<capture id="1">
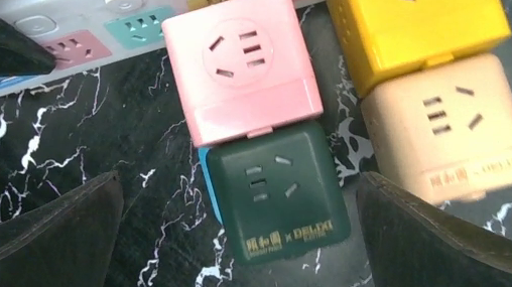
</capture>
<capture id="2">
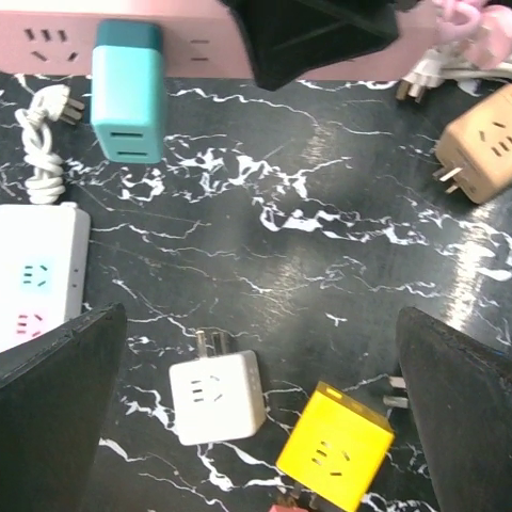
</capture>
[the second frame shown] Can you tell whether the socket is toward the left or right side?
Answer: Left.
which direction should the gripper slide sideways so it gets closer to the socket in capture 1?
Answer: Right.
